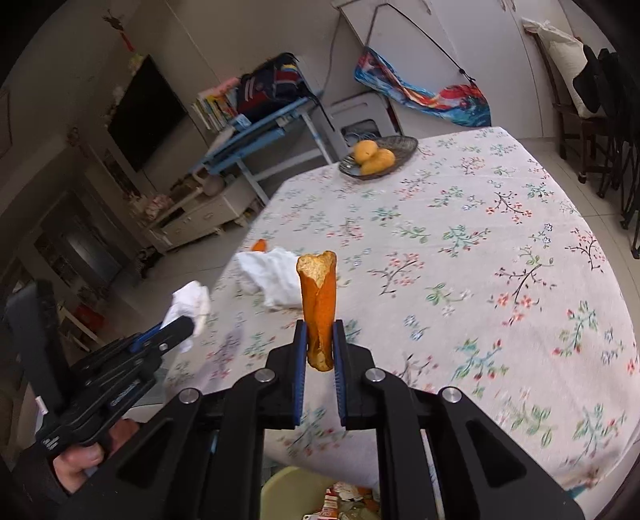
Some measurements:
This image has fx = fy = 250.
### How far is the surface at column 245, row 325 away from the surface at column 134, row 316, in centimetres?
235.3 centimetres

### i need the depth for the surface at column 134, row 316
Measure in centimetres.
184.0 centimetres

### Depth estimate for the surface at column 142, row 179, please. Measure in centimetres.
213.7 centimetres

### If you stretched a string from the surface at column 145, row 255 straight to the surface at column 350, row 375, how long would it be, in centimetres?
338.8 centimetres

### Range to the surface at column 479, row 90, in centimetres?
69.1 centimetres

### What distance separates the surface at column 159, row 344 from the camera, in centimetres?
14.8 centimetres

